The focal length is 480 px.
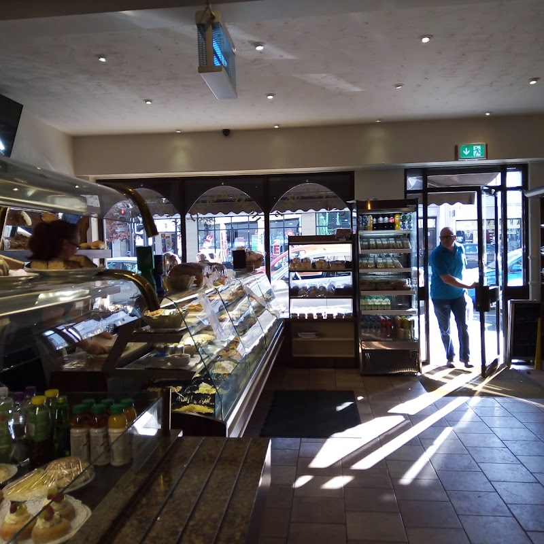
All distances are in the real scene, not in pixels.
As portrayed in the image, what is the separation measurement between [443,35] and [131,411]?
12.6ft

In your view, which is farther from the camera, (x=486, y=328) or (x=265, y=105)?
(x=486, y=328)

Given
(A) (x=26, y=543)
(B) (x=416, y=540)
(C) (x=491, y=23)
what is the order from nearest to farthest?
(A) (x=26, y=543) < (B) (x=416, y=540) < (C) (x=491, y=23)

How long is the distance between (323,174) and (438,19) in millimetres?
3730

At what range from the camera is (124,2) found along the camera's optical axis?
320 cm

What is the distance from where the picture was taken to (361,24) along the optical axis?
12.5 ft

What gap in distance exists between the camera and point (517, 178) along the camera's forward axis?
7.11m

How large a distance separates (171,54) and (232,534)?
399cm

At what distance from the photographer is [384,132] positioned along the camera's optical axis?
22.4 ft

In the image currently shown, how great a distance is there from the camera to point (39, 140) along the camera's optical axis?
20.6 feet

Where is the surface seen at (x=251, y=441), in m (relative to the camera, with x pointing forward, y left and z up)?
(2.34, 0.10, -0.83)

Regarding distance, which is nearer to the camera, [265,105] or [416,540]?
[416,540]

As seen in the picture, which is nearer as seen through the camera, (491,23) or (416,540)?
(416,540)

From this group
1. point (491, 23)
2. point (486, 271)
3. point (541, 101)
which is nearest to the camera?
point (491, 23)

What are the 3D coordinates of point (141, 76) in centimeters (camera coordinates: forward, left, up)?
(482, 130, 196)

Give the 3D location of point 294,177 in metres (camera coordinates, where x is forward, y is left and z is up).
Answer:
(7.49, -0.35, 1.46)

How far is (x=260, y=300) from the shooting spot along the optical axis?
5961 millimetres

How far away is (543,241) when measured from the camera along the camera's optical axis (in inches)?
268

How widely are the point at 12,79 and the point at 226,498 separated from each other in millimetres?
4749

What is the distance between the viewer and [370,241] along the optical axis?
693cm

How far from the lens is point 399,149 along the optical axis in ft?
22.3

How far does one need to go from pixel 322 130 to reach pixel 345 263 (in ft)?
6.47

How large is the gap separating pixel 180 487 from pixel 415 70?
175 inches
